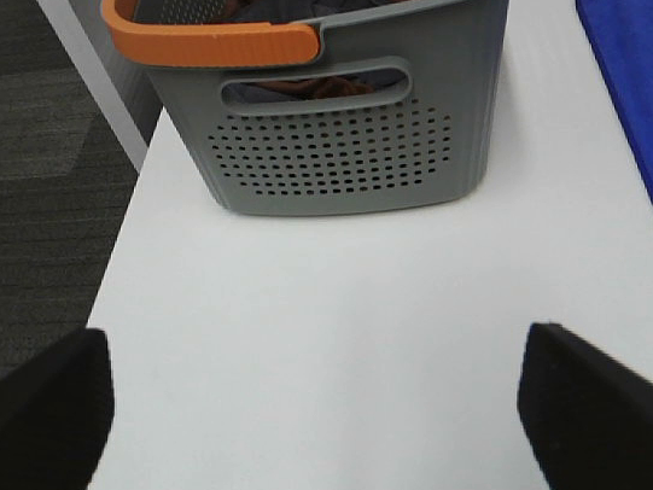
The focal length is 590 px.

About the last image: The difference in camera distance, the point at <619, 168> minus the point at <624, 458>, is 378mm.
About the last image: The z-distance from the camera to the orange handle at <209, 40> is 325mm.
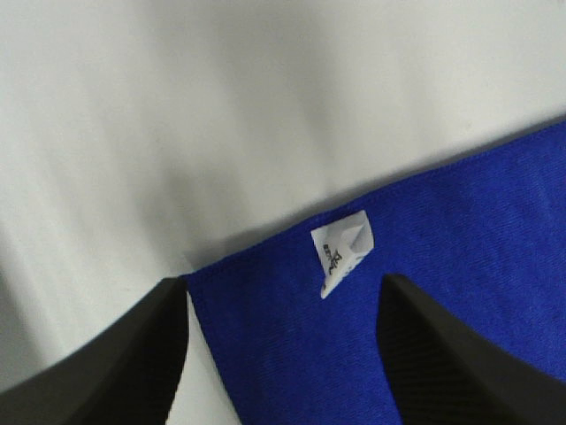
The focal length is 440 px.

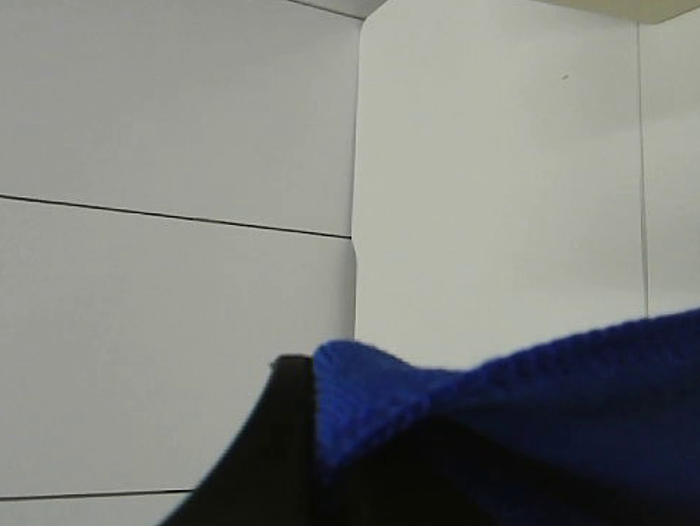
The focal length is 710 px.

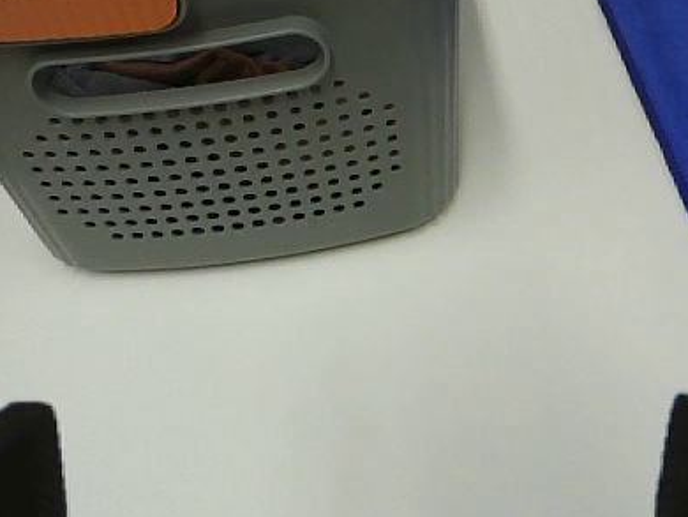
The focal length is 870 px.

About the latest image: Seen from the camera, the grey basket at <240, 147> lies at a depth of 387mm.
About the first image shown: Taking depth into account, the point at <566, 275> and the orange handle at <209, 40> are 283mm apart.
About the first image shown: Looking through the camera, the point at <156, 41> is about 333mm away.
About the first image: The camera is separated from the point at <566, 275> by 419mm.
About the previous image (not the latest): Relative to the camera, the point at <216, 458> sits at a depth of 1065mm.
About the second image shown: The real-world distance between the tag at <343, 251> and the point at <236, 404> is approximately 88mm.
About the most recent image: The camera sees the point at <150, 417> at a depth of 416mm.
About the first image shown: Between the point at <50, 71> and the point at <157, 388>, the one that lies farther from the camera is the point at <50, 71>.
